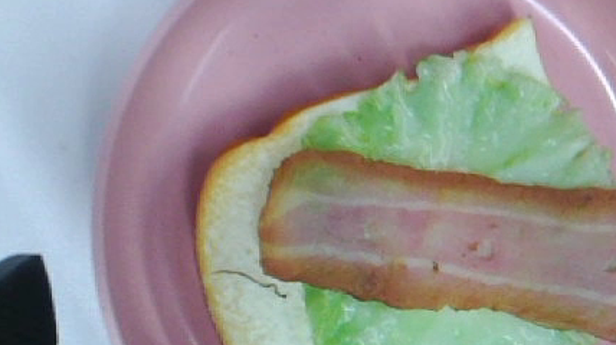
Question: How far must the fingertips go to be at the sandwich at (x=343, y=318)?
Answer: 112 millimeters

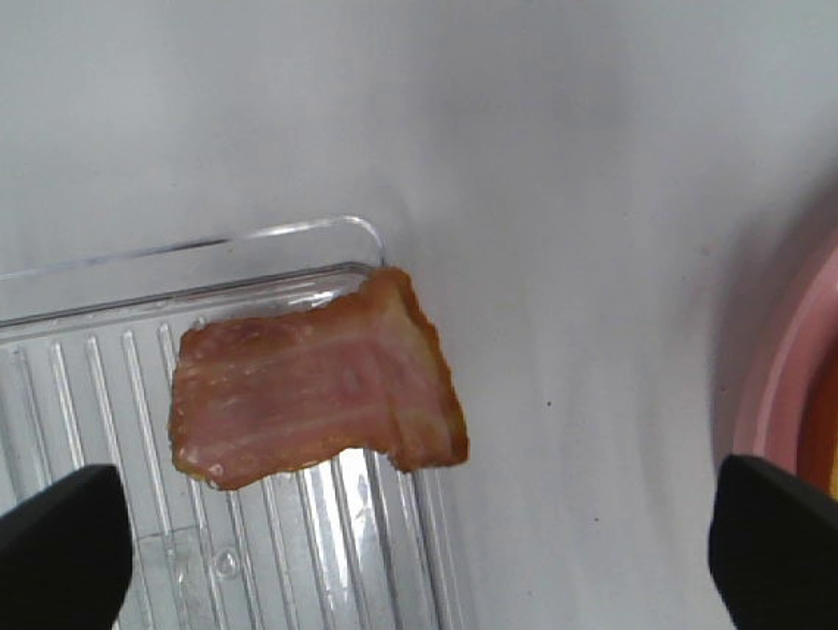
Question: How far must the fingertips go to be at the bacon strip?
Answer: 105 millimeters

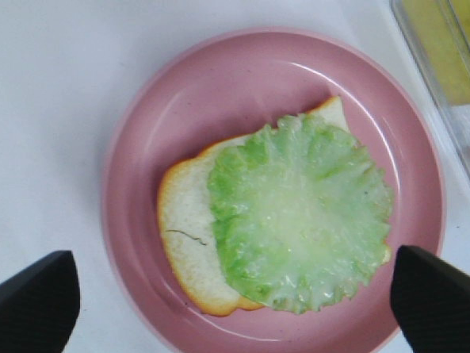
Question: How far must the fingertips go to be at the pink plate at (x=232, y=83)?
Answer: 153 millimeters

